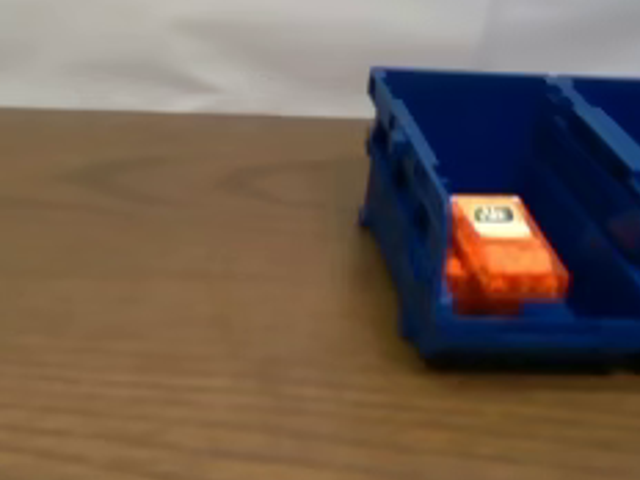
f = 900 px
### How far would I have to move to get from the spot at pixel x=62, y=205 to the orange candy at pixel x=500, y=252 in a straight line (centimetres)?
23.3 cm.

### What depth does the camera see the spot at pixel x=219, y=158 at (centimetres)?
55.1 cm.

### What's the camera's distance to the spot at pixel x=62, y=205 (centimetres)?
48.0 cm.

### I'd like the distance from the camera to the orange candy at pixel x=500, y=252. (Unit: centimetres)
40.2 cm.

### Quick one: the spot at pixel x=348, y=473 nearer the lens than the spot at pixel x=266, y=103? Answer yes or no.
Yes.

### In this image, which is closer: the spot at pixel x=329, y=164 or the spot at pixel x=45, y=451?
The spot at pixel x=45, y=451.

### What distance separates the spot at pixel x=70, y=428 from the camera (centimetres)?
33.3 cm.

